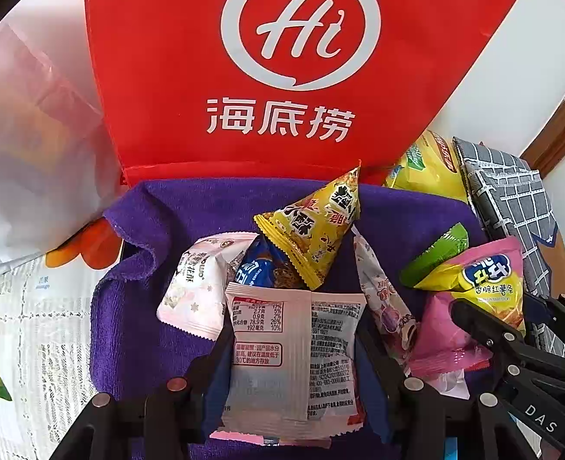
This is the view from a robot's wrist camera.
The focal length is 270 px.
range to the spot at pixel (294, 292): 11.6 centimetres
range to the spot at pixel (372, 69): 13.3 centimetres
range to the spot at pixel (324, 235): 17.9 centimetres
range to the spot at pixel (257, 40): 11.4 centimetres
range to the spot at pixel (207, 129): 16.1 centimetres
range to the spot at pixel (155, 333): 14.8 centimetres
